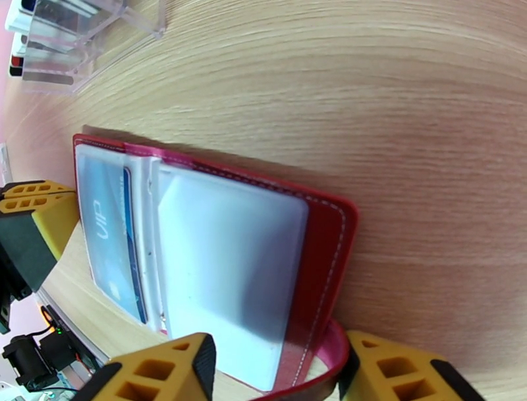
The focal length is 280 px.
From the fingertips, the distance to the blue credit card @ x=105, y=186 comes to 10.4 centimetres.
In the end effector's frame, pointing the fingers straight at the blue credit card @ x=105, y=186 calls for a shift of 8.2 centimetres to the left and 4.1 centimetres up.
